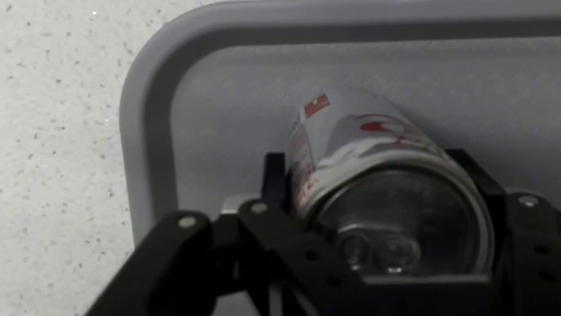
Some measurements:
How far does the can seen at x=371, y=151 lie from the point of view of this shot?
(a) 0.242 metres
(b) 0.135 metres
(b)
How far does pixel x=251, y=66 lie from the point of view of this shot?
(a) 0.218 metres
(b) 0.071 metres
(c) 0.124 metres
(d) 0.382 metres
(a)
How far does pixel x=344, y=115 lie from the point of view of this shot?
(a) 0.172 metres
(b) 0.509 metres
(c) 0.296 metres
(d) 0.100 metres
(a)
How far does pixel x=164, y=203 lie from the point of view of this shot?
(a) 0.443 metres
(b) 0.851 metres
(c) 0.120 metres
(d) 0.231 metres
(d)
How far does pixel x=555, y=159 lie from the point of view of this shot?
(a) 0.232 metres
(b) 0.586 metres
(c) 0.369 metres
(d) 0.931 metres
(a)
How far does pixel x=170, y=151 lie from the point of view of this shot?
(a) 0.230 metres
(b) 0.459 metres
(a)
